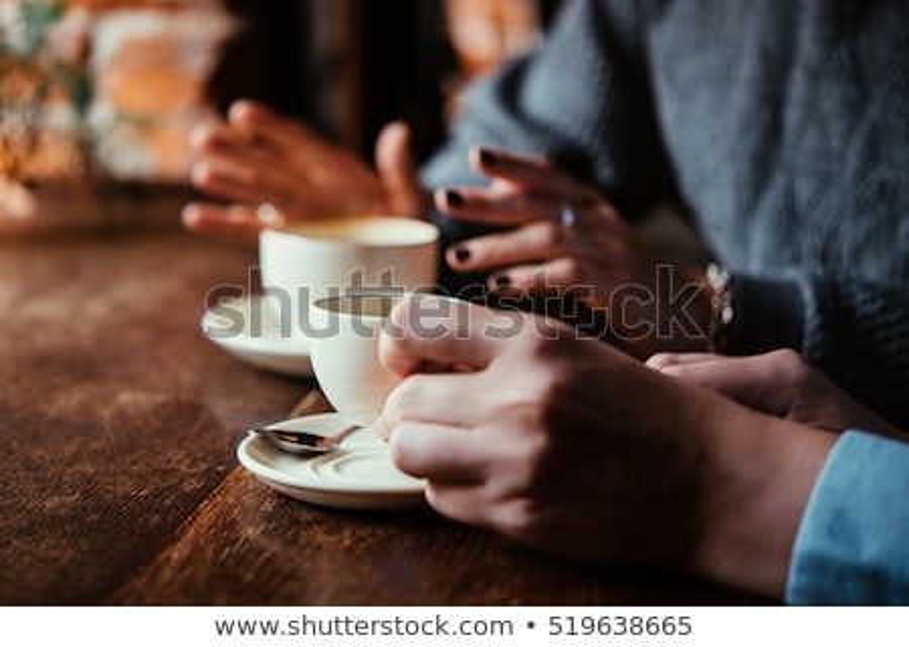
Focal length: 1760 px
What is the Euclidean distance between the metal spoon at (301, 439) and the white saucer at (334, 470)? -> 3.9 cm.
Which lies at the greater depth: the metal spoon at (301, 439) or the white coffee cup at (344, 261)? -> The white coffee cup.
